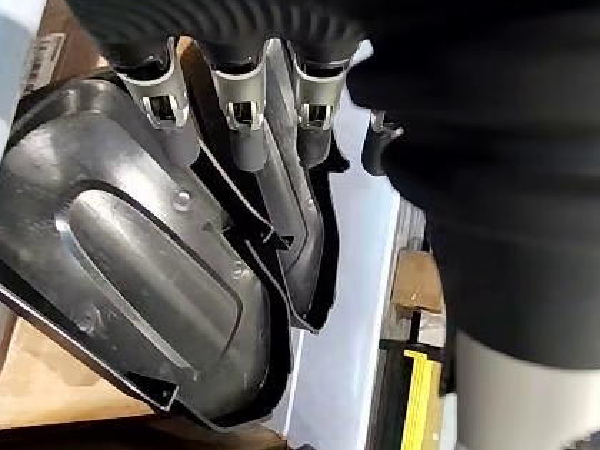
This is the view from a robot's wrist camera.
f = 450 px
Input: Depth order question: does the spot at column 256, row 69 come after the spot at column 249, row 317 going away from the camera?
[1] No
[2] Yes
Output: 1
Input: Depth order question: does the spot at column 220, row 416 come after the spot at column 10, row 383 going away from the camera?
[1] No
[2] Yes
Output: 2
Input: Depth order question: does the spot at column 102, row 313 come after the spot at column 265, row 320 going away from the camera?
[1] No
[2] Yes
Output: 1
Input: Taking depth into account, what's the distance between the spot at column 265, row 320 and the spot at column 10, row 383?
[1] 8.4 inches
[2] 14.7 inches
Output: 1
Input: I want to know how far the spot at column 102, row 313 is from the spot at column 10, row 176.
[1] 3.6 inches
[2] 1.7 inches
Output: 1
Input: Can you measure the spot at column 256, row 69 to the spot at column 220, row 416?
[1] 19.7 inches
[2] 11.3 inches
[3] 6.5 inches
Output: 2
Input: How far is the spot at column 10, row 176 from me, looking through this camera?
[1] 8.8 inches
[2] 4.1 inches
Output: 1
